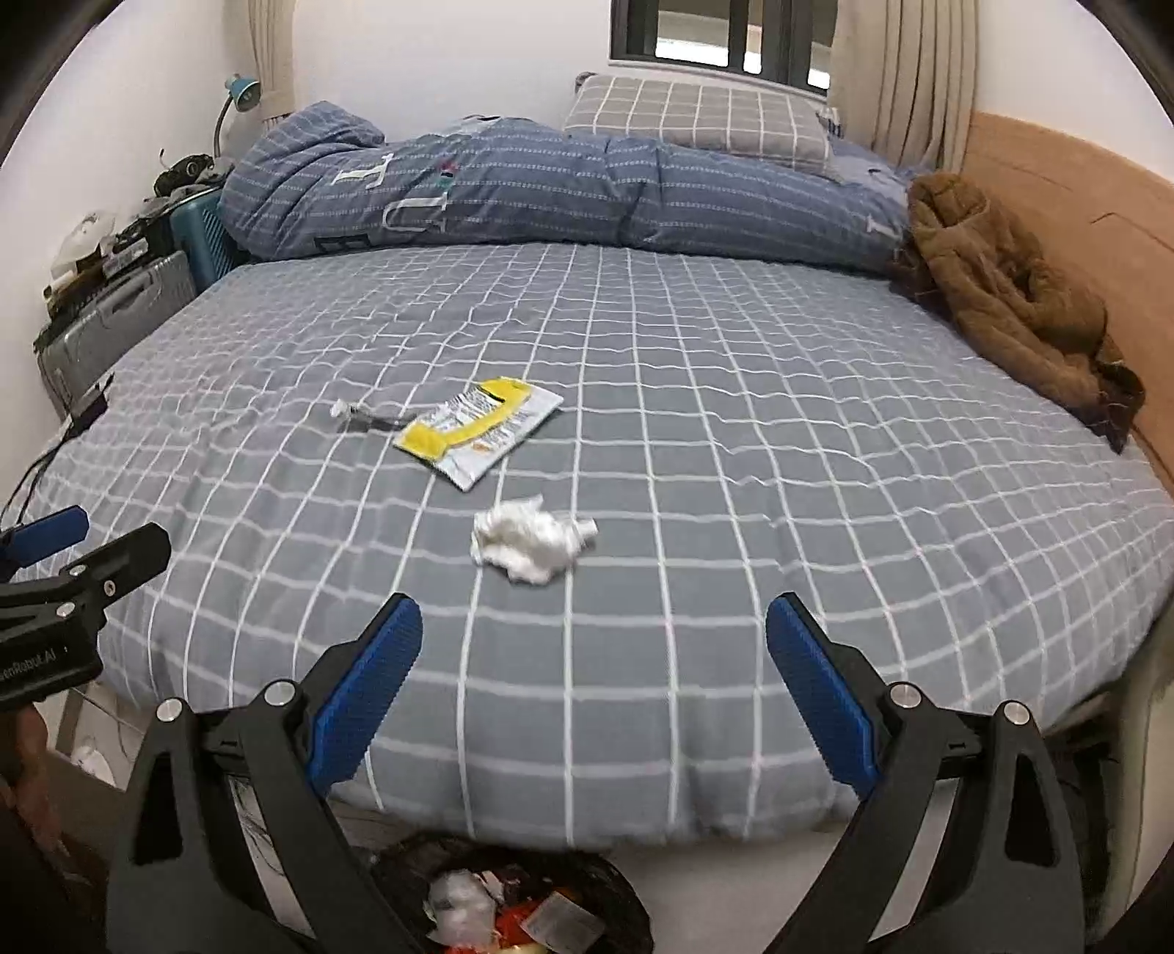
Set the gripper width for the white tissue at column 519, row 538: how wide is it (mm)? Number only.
40
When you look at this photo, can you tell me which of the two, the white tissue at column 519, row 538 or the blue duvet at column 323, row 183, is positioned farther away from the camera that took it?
blue duvet
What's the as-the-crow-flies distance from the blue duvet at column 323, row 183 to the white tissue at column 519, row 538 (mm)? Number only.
1019
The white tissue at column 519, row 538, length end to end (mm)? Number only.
56
